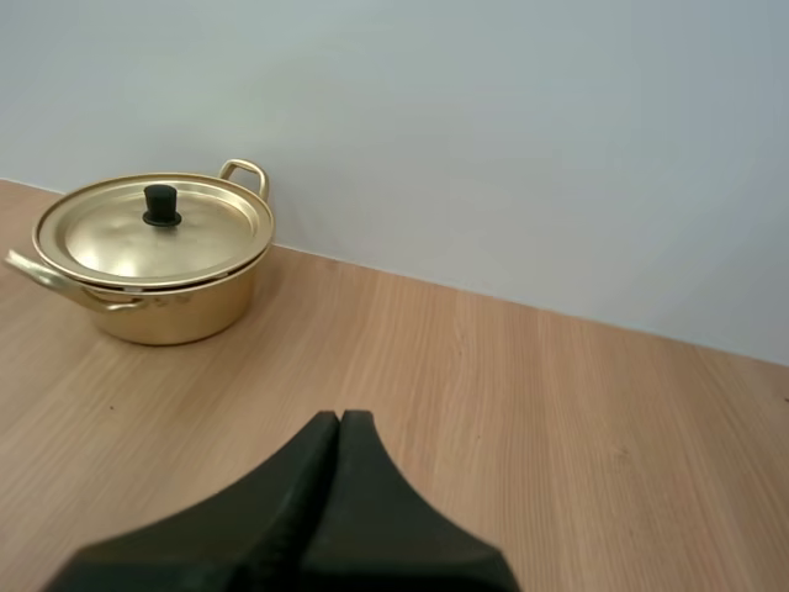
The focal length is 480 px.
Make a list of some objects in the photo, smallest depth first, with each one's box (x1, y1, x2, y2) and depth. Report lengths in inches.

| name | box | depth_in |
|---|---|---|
| gold metal pot | [6, 159, 275, 345] | 13.1 |
| gold pot lid | [33, 174, 275, 290] | 14.0 |

